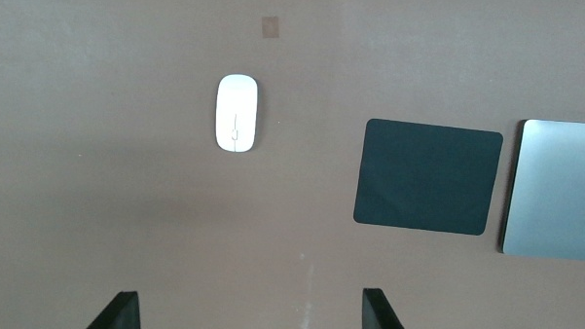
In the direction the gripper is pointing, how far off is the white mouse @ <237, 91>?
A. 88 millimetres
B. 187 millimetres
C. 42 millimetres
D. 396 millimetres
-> D.
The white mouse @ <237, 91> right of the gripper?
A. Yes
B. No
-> B.
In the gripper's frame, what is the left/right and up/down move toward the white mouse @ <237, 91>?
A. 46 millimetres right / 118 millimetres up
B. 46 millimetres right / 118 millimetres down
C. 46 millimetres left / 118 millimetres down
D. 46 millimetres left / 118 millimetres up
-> D.
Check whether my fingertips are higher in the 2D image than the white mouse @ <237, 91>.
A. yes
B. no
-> B.
